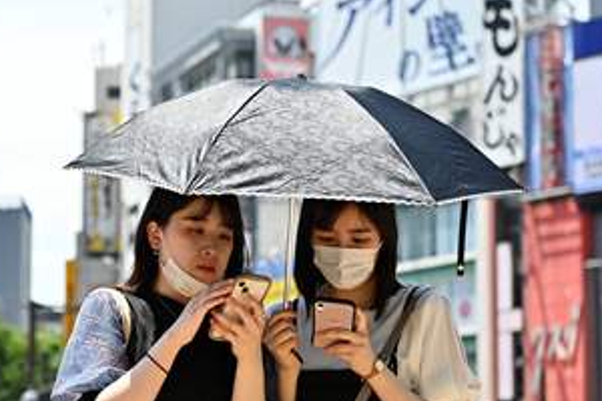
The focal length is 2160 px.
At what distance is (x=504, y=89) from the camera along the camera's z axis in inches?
2205

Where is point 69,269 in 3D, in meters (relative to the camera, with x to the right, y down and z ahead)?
(-7.22, 2.15, 66.93)

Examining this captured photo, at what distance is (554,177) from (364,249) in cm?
5062

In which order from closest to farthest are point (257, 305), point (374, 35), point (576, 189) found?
point (257, 305), point (576, 189), point (374, 35)

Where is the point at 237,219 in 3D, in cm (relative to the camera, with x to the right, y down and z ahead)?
(-15, 4, 502)

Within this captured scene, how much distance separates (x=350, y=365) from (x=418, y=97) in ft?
190

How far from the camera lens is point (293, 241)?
5.26 metres

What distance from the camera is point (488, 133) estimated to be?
5651 centimetres

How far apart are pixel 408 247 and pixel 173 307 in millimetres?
59943

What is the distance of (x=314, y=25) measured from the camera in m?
74.8

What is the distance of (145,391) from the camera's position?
4.66 meters

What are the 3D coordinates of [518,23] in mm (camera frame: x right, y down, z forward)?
(5651, -4612, 56610)

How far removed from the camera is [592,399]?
53.7 meters

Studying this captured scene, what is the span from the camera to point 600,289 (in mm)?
53959

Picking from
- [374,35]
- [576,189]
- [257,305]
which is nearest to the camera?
[257,305]

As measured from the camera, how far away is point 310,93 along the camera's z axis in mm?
5253

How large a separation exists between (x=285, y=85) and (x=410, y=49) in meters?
57.5

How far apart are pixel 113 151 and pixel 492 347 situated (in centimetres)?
5406

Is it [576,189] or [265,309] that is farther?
[576,189]

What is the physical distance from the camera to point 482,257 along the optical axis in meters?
59.7

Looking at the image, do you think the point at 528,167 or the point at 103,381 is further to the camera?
the point at 528,167

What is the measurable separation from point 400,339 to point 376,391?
0.21 metres

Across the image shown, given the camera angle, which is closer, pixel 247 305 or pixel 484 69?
pixel 247 305
